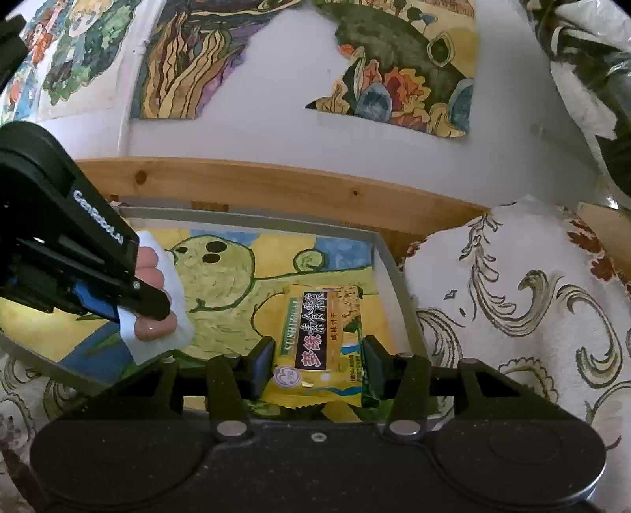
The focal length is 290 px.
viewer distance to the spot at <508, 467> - 1.5 inches
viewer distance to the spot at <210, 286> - 10.5 inches
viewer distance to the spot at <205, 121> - 14.5 inches
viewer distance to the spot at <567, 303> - 5.7 inches
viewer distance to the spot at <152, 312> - 5.9 inches
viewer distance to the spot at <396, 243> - 13.8 inches
